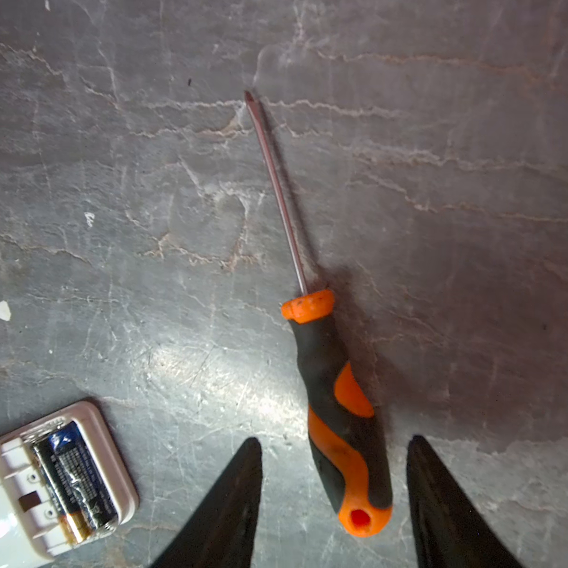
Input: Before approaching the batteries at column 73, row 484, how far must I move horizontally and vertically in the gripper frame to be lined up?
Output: The gripper should go 10.5 centimeters left and 4.5 centimeters down.
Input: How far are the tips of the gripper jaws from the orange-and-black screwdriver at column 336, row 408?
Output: Distance is 1.6 centimeters.
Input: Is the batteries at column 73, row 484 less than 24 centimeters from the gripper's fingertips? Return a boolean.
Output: True
